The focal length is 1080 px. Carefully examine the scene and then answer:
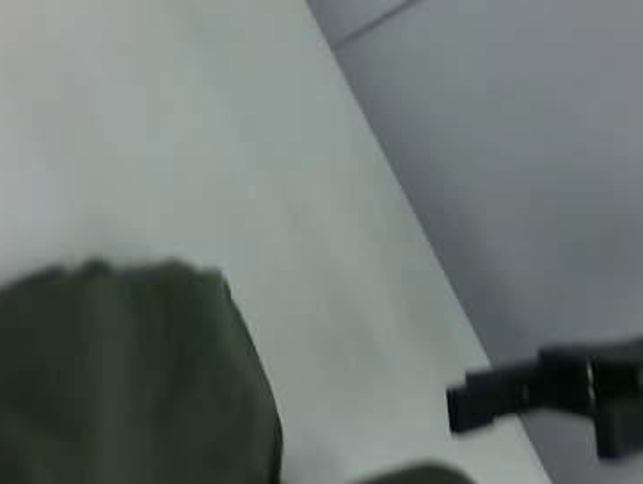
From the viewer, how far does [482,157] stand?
2.490 feet

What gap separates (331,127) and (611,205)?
0.198 metres

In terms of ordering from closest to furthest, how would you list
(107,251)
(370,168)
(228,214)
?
(107,251)
(228,214)
(370,168)

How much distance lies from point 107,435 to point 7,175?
0.369 feet

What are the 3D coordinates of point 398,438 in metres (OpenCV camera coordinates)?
(0.041, 0.106, 0.583)

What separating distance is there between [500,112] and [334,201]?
16.4cm

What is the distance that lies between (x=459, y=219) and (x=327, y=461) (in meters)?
0.311

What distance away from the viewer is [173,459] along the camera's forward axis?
1.224ft

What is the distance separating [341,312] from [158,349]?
0.697 ft

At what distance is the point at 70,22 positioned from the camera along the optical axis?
0.472 metres

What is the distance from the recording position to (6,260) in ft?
1.206

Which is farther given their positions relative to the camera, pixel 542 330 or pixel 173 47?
pixel 542 330

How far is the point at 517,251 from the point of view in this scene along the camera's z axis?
0.768m

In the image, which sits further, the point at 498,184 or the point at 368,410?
the point at 498,184

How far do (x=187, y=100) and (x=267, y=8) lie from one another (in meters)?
0.169

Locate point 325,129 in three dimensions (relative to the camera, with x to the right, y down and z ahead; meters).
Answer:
(0.003, -0.071, 0.685)

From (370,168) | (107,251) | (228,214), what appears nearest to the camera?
(107,251)

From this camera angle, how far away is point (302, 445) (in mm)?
490

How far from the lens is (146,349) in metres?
0.382

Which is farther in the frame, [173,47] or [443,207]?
[443,207]

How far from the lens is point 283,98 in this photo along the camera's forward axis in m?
0.646

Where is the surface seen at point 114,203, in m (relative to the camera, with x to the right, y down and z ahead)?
(-0.085, -0.016, 0.442)

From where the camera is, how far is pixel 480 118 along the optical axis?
2.469 ft
